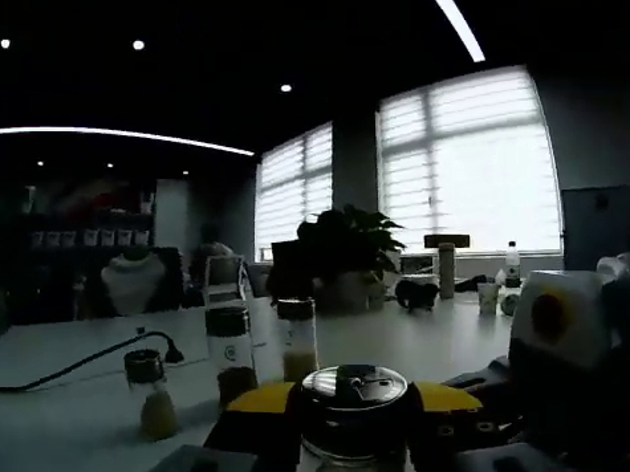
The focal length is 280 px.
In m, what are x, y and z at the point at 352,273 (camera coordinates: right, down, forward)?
(0.122, 0.125, 0.911)

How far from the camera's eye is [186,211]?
495.6 cm

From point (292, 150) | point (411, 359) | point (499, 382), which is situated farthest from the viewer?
point (292, 150)

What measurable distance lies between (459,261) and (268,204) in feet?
9.809

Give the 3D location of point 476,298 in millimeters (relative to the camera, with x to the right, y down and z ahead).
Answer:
(627, 239, 934)

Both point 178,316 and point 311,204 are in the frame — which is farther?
point 311,204

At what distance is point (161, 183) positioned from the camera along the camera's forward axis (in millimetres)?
4674

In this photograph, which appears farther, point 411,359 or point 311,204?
point 311,204

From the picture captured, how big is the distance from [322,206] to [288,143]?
1275 mm

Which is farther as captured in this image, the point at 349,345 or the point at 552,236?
the point at 552,236

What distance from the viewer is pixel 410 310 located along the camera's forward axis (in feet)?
2.742

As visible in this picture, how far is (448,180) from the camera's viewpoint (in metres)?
2.283

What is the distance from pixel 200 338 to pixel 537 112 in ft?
8.893

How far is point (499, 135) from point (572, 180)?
762mm

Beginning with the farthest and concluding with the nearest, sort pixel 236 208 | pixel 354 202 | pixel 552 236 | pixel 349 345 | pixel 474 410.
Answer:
1. pixel 236 208
2. pixel 354 202
3. pixel 552 236
4. pixel 349 345
5. pixel 474 410

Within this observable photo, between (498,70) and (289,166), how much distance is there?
2981 millimetres

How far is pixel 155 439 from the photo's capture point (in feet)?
0.649

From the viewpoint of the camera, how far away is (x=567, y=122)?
1.402 metres

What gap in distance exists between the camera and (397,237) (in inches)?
104.55

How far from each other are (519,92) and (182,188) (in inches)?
213.29

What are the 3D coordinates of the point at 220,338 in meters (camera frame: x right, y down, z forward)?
(-0.108, 0.110, 0.283)

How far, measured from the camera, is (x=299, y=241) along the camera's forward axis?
3.495 ft

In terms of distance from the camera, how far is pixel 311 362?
0.363 meters
